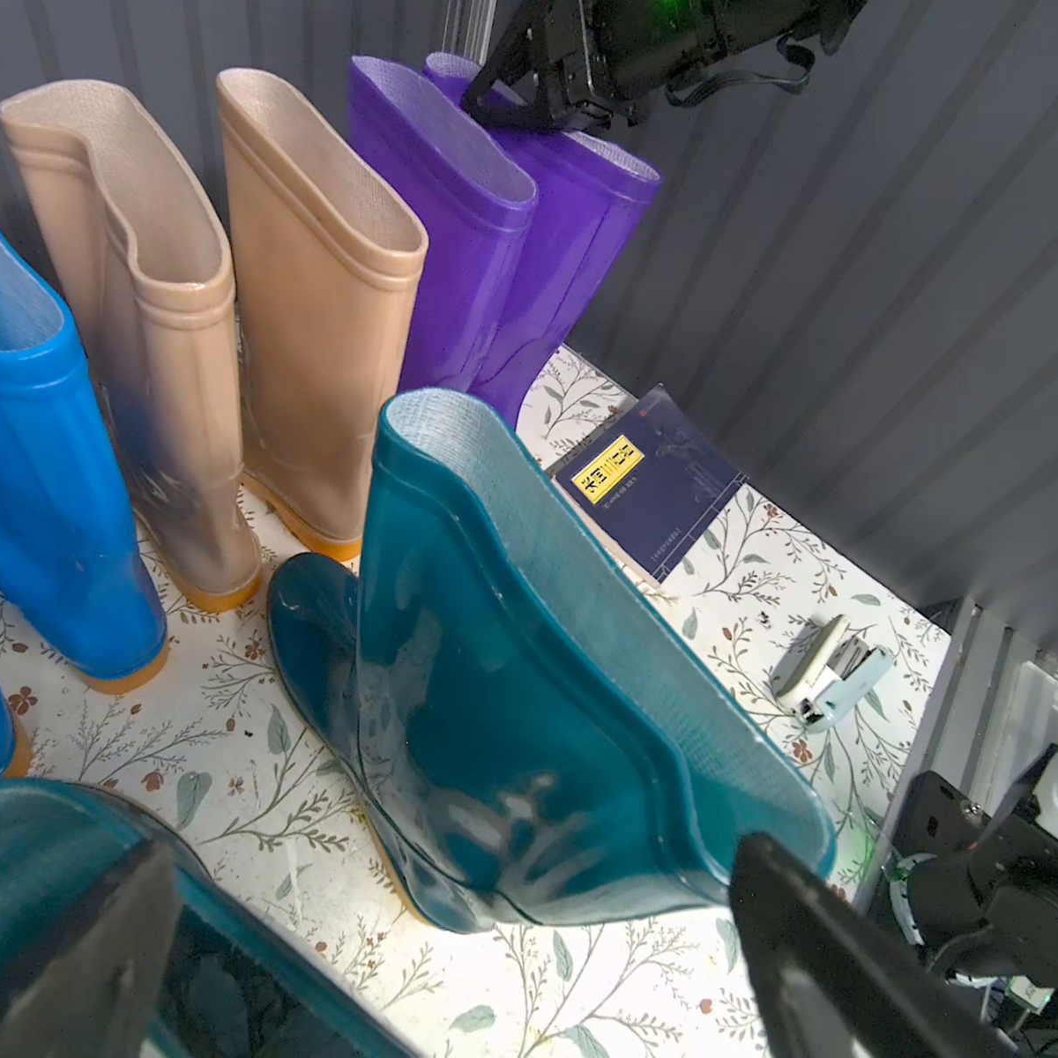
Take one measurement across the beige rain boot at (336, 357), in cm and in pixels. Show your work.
Physical size ≈ 27.3 cm
Opposite edges: (318, 112), (351, 557)
Apparent size = √((351 - 318)² + (557 - 112)²) = 446 px
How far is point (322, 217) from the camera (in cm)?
27.0
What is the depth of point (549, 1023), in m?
0.333
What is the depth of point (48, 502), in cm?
24.1
